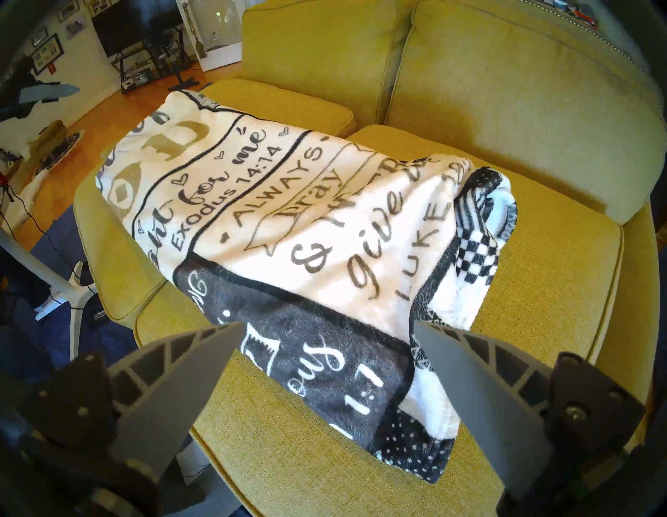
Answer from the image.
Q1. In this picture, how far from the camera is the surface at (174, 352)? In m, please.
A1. roughly 0.08 m

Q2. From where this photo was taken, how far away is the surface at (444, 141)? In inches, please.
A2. roughly 21 in

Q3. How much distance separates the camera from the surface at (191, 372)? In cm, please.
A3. roughly 8 cm

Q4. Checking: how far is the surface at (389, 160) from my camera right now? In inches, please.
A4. roughly 13 in

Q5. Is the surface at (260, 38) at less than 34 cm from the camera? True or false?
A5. false

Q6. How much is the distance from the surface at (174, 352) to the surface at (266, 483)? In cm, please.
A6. roughly 26 cm

